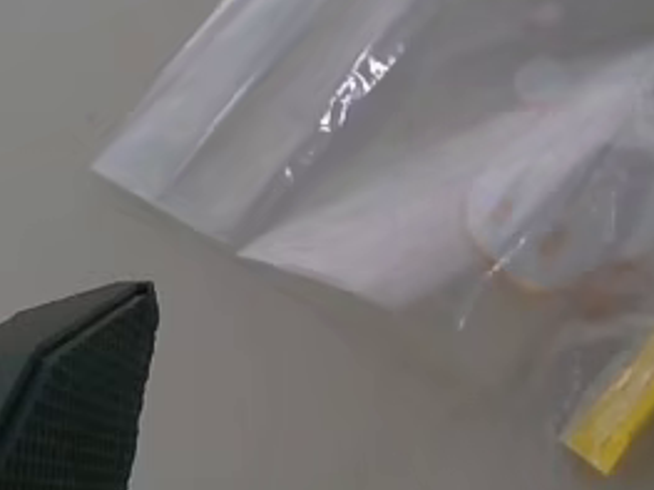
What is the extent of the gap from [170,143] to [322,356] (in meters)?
0.07

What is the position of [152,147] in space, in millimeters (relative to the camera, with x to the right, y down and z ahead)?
(-41, -23, 231)

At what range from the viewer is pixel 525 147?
0.673ft

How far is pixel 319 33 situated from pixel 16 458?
0.18 meters

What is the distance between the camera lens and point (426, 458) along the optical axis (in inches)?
6.91

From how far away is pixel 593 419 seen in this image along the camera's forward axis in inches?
6.74

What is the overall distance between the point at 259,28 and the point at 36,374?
0.18 metres

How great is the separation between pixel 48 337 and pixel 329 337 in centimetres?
11.4

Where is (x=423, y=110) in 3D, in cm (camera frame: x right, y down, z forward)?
(2.1, -3.0, 21.6)

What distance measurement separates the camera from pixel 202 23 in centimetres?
24.7

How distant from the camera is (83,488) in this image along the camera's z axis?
0.08 meters

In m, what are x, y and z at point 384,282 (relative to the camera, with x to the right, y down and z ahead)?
(0.011, 0.008, 0.197)

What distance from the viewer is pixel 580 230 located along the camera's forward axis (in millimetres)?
192

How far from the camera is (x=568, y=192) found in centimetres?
19.7

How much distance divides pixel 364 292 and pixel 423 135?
3.9 cm

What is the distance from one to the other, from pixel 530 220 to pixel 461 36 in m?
0.05

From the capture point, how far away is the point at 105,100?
24.3 cm

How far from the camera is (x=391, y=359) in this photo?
0.19m
